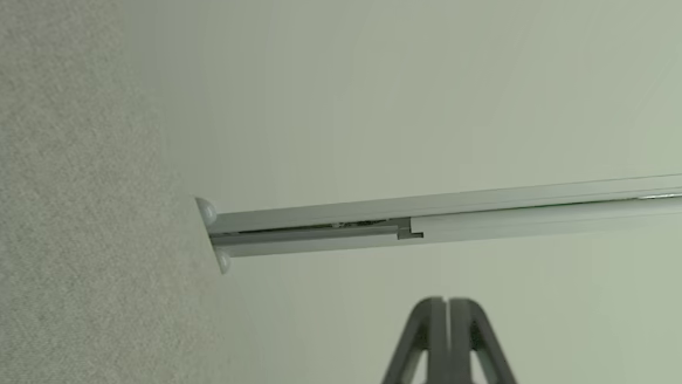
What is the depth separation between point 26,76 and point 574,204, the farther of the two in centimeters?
47.6 cm.
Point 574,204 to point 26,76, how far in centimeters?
65.0 cm.
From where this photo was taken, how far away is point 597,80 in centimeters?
66.4 cm.
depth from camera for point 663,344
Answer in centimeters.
78.1 cm.
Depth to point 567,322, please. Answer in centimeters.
78.9 cm.
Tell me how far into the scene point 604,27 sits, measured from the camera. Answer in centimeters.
64.1 cm.
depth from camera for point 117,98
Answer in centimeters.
33.6 cm.
